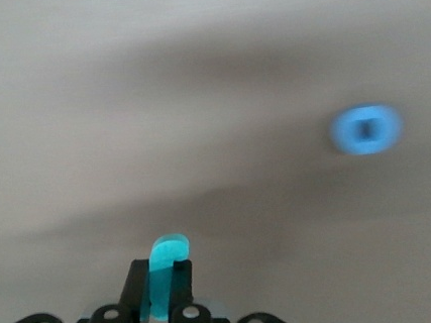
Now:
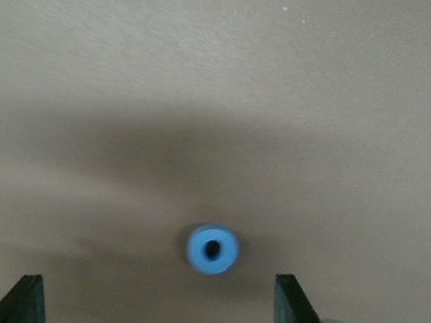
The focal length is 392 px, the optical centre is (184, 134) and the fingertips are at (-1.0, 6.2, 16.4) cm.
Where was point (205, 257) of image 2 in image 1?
[362, 139]
